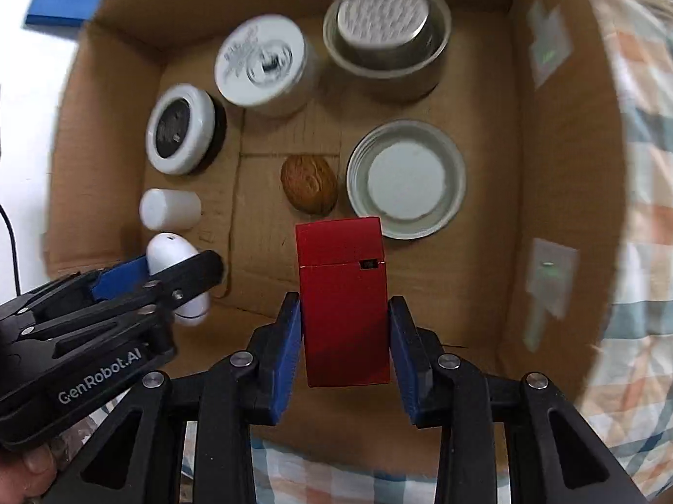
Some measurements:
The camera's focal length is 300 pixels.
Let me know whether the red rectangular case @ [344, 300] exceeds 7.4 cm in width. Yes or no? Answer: No.
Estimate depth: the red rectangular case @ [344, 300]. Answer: 11.4 cm.
